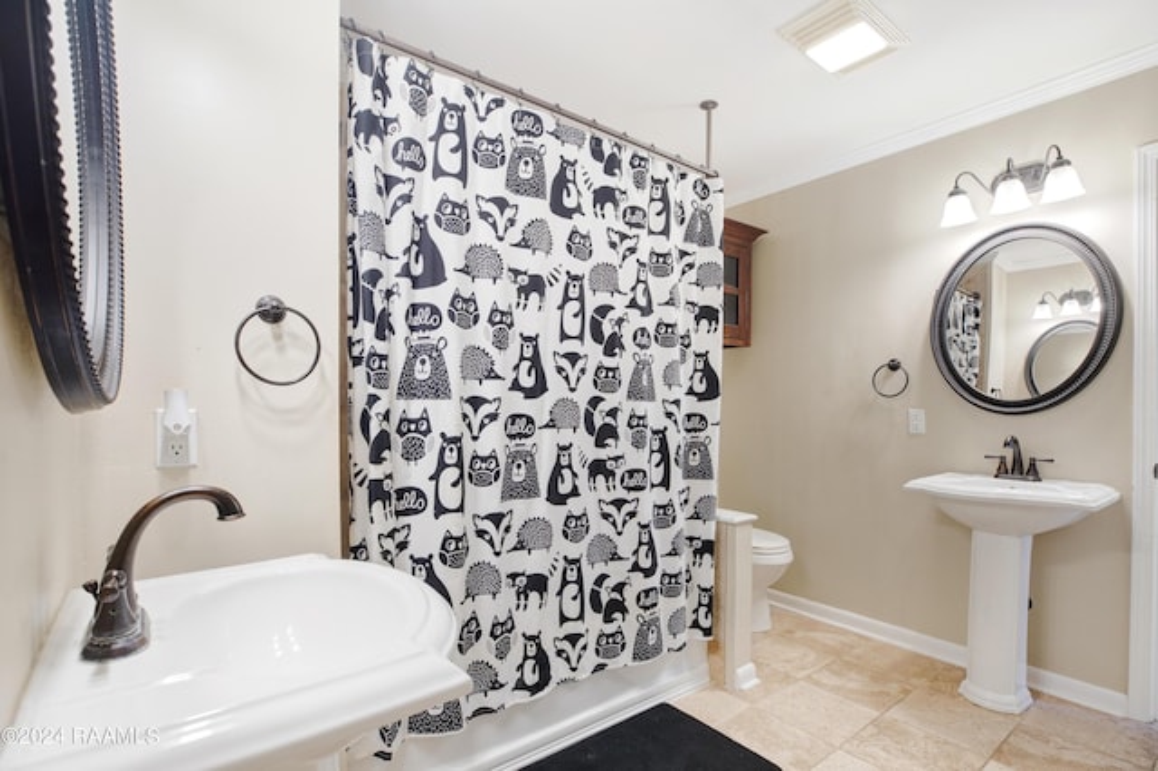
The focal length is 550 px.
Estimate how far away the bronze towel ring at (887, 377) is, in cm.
273.0
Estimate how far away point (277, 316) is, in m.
1.20
